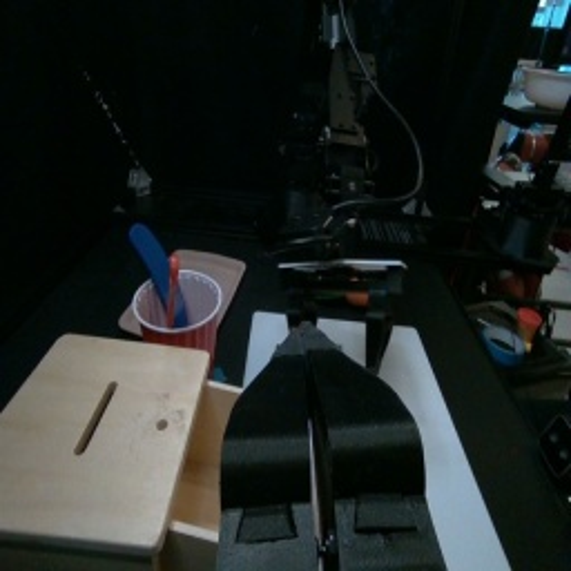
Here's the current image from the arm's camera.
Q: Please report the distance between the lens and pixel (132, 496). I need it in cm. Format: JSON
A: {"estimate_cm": 19.6}
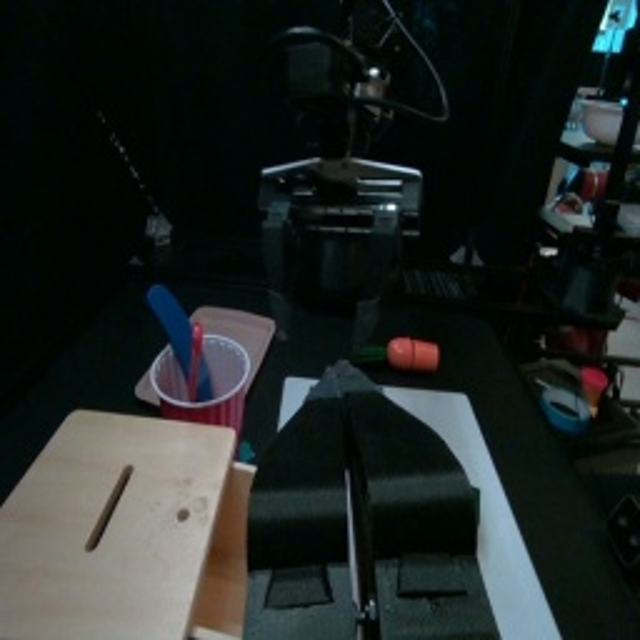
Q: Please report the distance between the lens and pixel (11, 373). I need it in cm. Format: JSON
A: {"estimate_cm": 44.7}
